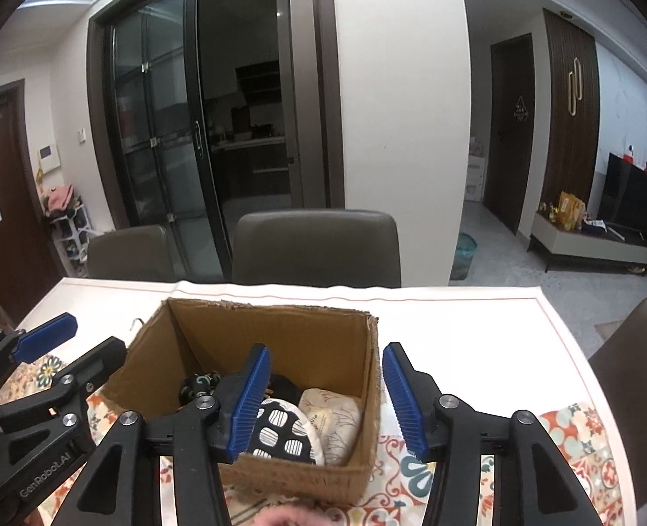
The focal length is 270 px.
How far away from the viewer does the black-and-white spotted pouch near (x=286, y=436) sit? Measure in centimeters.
approximately 21.0 centimeters
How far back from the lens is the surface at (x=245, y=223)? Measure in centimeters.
approximately 58.7 centimeters
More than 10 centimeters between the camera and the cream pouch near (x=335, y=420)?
yes
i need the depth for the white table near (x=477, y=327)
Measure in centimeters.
approximately 39.8 centimeters
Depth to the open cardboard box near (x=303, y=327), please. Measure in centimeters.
approximately 25.6 centimeters
